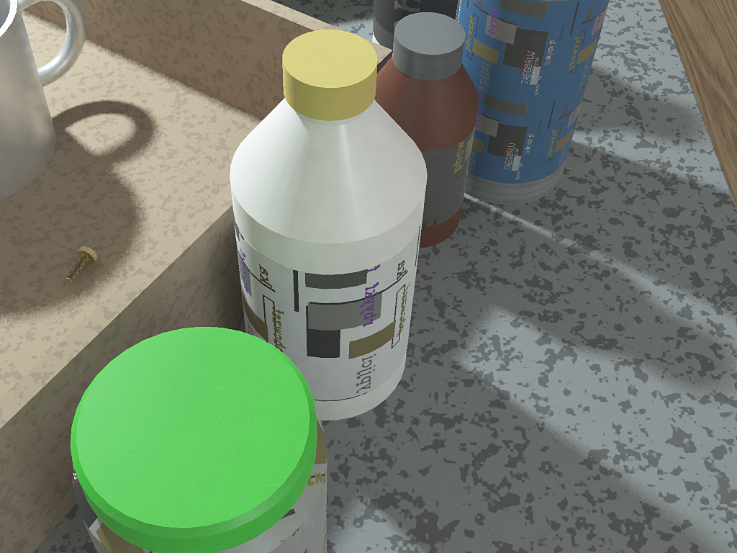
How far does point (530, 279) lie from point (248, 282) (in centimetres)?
15.8

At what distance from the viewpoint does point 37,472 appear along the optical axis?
0.33 meters

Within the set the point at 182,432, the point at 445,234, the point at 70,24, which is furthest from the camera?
the point at 70,24

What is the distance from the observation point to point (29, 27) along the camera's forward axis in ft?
1.83

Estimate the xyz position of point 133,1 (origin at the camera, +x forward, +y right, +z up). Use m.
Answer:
(0.505, -0.127, 0.149)

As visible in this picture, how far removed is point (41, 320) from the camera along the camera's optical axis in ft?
1.37

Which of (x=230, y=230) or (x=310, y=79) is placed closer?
(x=310, y=79)

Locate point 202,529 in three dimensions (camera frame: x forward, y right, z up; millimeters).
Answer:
(244, -43, -66)

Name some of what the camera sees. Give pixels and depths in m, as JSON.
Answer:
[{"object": "bottle", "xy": [330, 225], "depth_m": 0.307}]

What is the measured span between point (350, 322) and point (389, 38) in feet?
0.79

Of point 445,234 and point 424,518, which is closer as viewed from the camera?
point 424,518

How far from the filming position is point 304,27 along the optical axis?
44.8 cm

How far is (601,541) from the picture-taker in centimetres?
36.3

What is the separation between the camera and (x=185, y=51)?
50.9 centimetres

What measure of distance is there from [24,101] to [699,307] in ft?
1.10

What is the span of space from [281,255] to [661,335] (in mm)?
201

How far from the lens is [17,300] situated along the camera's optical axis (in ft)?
1.39

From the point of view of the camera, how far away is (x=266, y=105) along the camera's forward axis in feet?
1.65
